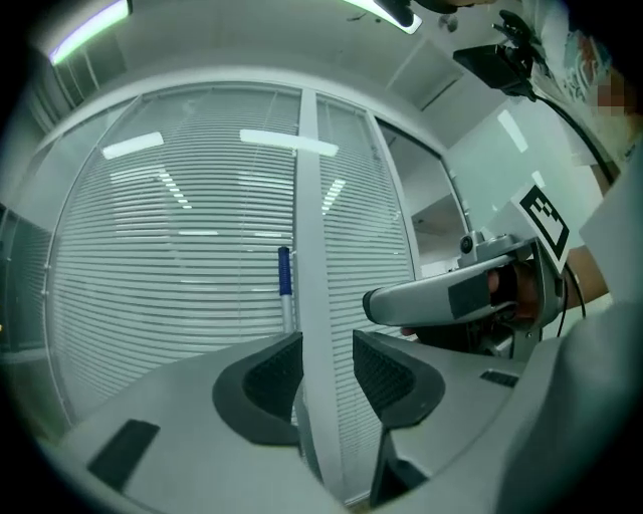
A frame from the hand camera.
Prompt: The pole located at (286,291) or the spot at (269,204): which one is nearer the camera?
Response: The pole located at (286,291).

